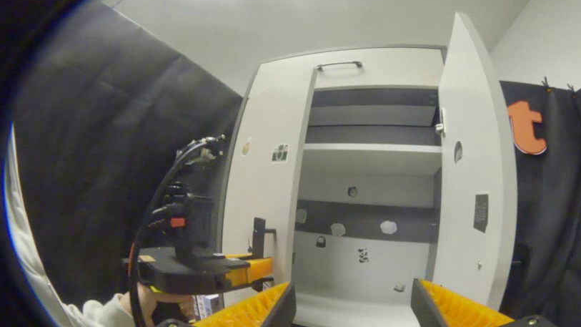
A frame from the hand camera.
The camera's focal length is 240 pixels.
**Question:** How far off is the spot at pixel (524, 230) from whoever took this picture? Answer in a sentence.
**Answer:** I'd say 0.440 meters.

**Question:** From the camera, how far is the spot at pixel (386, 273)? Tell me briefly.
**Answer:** Estimated at 0.581 meters.

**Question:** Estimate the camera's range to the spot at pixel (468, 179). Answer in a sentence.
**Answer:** I'd say 0.190 meters.

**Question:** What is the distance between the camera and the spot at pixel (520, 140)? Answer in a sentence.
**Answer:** I'd say 0.531 meters.

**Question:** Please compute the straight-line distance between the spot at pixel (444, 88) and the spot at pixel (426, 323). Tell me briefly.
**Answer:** Somewhere around 0.395 meters.

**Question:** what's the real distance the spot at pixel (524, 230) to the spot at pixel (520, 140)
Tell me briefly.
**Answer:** Roughly 0.400 meters in a straight line.

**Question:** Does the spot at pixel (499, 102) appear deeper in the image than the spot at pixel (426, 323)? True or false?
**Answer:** true

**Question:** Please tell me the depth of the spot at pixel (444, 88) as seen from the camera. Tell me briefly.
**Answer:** 0.312 meters from the camera.

